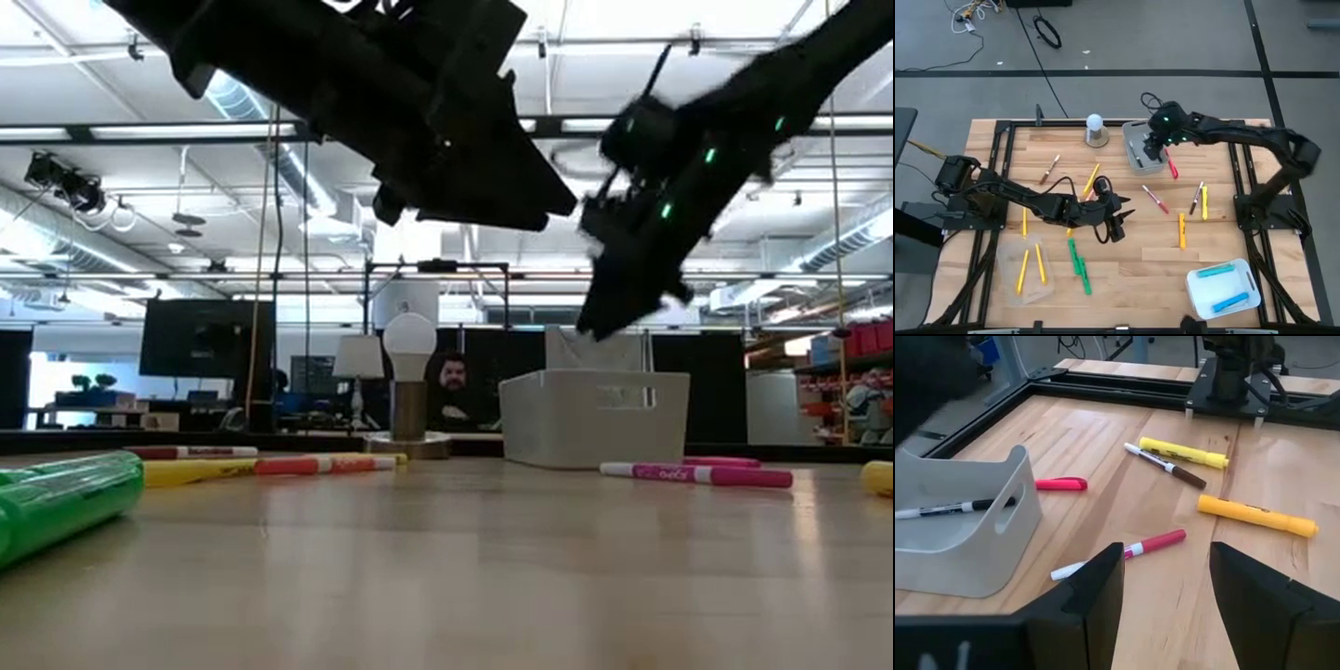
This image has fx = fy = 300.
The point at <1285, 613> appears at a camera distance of 5.8 cm.
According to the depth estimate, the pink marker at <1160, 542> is 29.7 cm from the camera.
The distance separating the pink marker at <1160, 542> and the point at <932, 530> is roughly 25.4 cm.
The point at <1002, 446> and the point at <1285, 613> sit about 47.4 cm from each other.
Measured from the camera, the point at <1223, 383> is 43.8 cm away.
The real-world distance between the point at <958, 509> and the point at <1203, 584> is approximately 28.4 cm.
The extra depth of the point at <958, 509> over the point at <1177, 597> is 9.8 cm.
